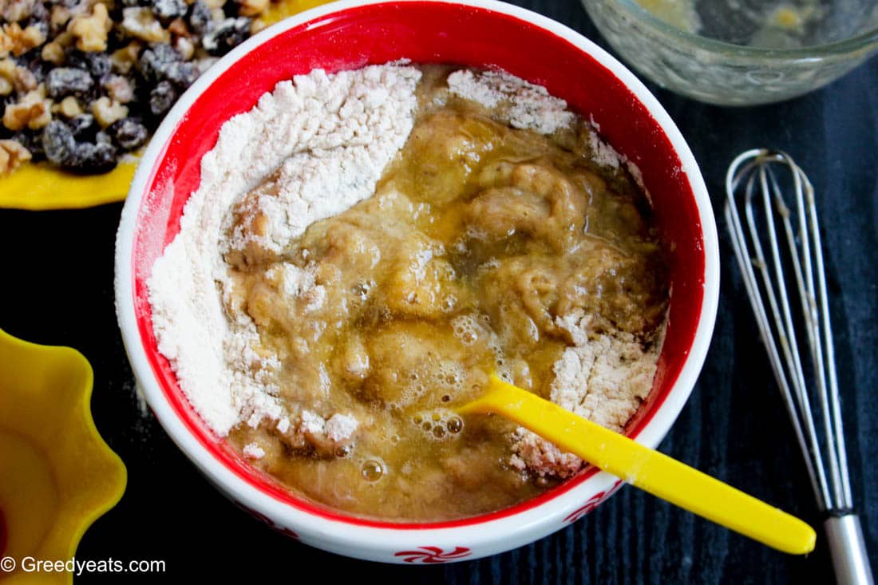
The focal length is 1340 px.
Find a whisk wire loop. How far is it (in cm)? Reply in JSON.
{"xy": [778, 331], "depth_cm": 52.2}
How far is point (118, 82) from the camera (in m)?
0.543
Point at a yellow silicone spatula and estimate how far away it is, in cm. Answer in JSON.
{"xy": [646, 469], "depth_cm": 40.1}
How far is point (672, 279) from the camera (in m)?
0.455
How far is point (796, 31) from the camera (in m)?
0.578
